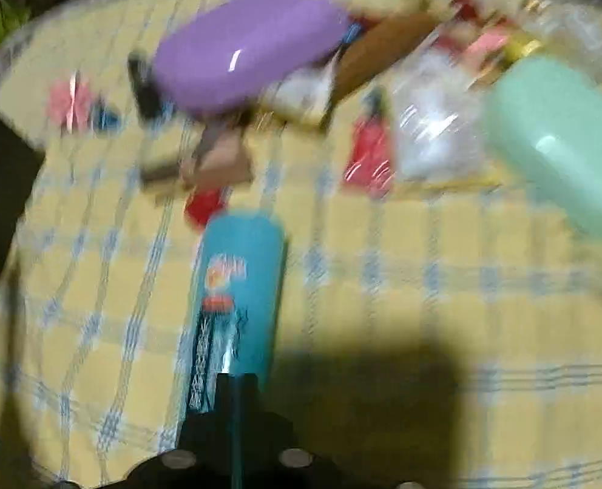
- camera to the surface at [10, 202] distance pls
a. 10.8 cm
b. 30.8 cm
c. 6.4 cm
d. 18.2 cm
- d
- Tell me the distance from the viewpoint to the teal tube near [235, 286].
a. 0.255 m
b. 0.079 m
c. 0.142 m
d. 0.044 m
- c
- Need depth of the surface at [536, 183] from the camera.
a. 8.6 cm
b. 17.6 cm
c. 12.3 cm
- b
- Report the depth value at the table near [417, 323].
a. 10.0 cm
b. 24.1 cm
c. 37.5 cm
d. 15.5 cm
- d
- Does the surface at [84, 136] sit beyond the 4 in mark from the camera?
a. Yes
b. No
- a
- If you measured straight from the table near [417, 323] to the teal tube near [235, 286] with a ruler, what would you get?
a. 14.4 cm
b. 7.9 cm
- b
